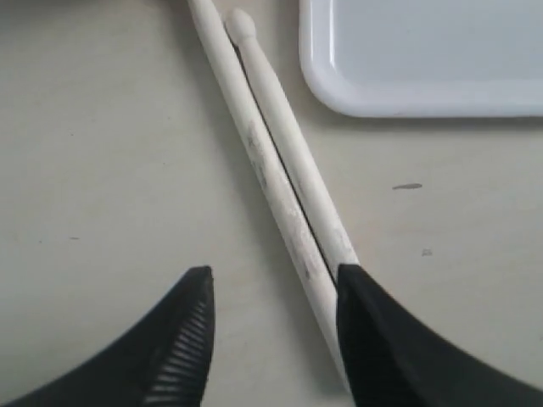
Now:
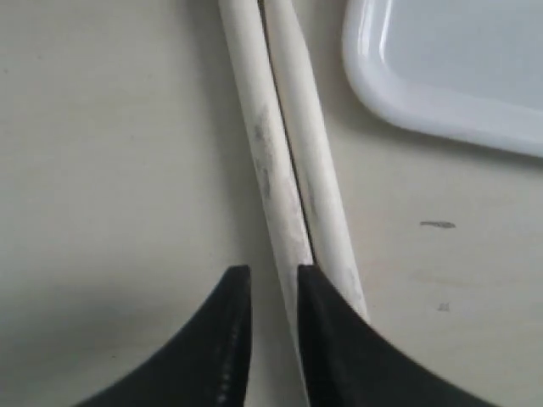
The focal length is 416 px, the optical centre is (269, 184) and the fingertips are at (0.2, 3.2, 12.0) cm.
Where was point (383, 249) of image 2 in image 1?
[365, 212]
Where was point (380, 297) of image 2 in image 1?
[371, 251]
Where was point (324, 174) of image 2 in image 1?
[304, 162]
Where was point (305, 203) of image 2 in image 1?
[295, 185]
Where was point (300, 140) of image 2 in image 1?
[282, 140]
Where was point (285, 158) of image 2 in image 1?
[273, 156]
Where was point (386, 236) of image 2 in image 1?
[365, 202]
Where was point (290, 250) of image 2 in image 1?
[289, 222]
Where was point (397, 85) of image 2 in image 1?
[350, 86]
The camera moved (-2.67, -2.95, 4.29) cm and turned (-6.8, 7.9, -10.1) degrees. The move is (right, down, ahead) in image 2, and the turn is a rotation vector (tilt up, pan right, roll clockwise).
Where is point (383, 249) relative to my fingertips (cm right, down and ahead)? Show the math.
In image 1: (365, 212)
Lens distortion: small
Without the rotation = (365, 212) rotated by (6.8, -7.9, 10.1) degrees = (304, 174)
Parallax in x = 304 - 383 = -79 px
Pixels from centre = 304 - 269 = 35 px
Depth = (focal length × move right - pixels from centre × move ahead) / parallax = (416 × (-2.67) - 35 × 4.29) / (-79) = (-1110.72 - 150.15) / (-79) = -1260.87 / (-79) = 16.0 cm
Right of the camera = (x - centre x) × depth / focal length = (383 - 269) × 16.0 / 416 = 4.4 cm
Down from the camera = (y - centre y) × depth / focal length = (249 - 184) × 16.0 / 416 = 2.5 cm
Offset = (right, down, depth) - fingertips = (4.4, 2.5, 16.0) - (0.2, 3.2, 12.0) = (4.2, -0.7, 4.0) cm
Would closing now pinch that exact spot? no
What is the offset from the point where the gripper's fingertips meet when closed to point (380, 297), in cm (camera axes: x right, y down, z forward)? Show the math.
In image 1: (371, 251)
Lens distortion: small
Without the rotation = (371, 251) rotated by (6.8, -7.9, 10.1) degrees = (303, 212)
Parallax in y = 212 - 297 = -85 px
Pixels from centre = 212 - 184 = 28 px
Depth = (focal length × move down - pixels from centre × move ahead) / parallax = (416 × (-2.95) - 28 × 4.29) / (-85) = (-1227.2 - 120.12) / (-85) = -1347.32 / (-85) = 15.9 cm
Right of the camera = (x - centre x) × depth / focal length = (380 - 269) × 15.9 / 416 = 4.2 cm
Down from the camera = (y - centre y) × depth / focal length = (297 - 184) × 15.9 / 416 = 4.3 cm
Offset = (right, down, depth) - fingertips = (4.2, 4.3, 15.9) - (0.2, 3.2, 12.0) = (4.0, 1.1, 3.9) cm
Would closing now pinch that exact spot? no
